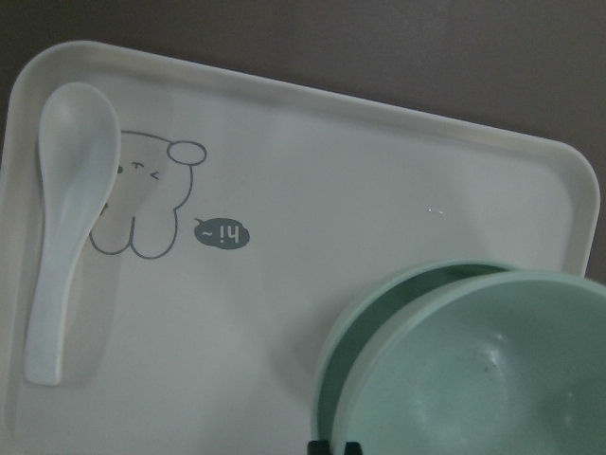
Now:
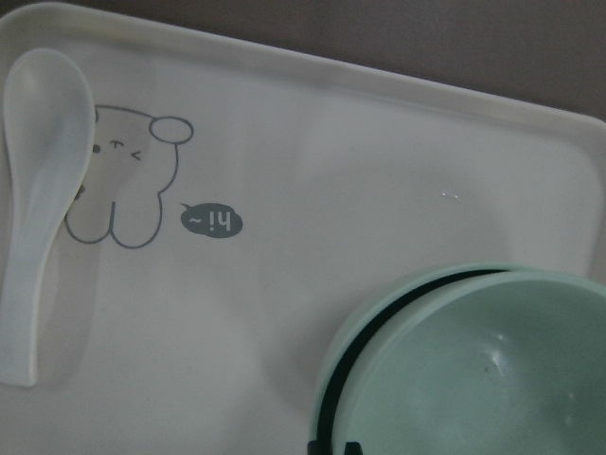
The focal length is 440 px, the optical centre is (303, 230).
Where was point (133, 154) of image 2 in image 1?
[152, 175]
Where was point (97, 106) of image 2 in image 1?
[121, 132]
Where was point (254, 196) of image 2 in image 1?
[259, 212]
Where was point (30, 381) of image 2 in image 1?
[56, 380]
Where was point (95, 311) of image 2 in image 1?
[115, 316]
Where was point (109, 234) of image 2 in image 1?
[129, 246]
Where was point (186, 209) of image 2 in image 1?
[199, 223]
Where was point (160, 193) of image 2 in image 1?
[176, 209]
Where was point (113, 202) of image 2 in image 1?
[133, 217]
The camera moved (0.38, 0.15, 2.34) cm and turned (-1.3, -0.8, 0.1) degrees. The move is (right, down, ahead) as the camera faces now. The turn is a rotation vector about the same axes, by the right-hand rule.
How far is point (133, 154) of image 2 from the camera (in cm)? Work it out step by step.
In image 1: (152, 175)
Lens distortion: small
With the camera's turn undone = (152, 175) rotated by (1.3, 0.8, -0.1) degrees = (158, 165)
Disparity in x = 158 − 133 = 25 px
Pixels from centre = 158 − 303 = -145 px
Depth = (focal length × move right − pixels from centre × move ahead) ÷ disparity = (440 × 0.38 − (-145) × 2.34) ÷ 25 = (167.2 − (-339.3)) ÷ 25 = 506.5 ÷ 25 = 20.3 cm
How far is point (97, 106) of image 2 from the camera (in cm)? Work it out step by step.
In image 1: (121, 132)
Lens distortion: small
With the camera's turn undone = (121, 132) rotated by (1.3, 0.8, -0.1) degrees = (127, 122)
Disparity in x = 127 − 97 = 30 px
Pixels from centre = 127 − 303 = -176 px
Depth = (focal length × move right − pixels from centre × move ahead) ÷ disparity = (440 × 0.38 − (-176) × 2.34) ÷ 30 = (167.2 − (-411.84)) ÷ 30 = 579.04 ÷ 30 = 19.3 cm
